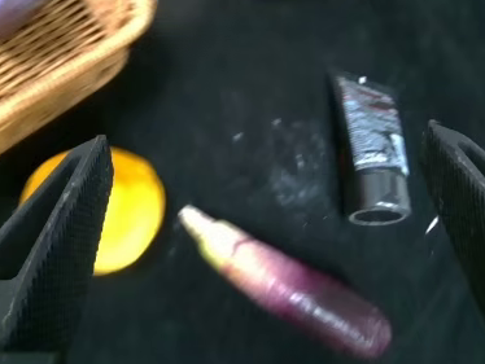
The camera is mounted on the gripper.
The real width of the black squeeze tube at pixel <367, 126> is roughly 5.0 cm.
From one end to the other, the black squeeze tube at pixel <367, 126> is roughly 13.0 cm.
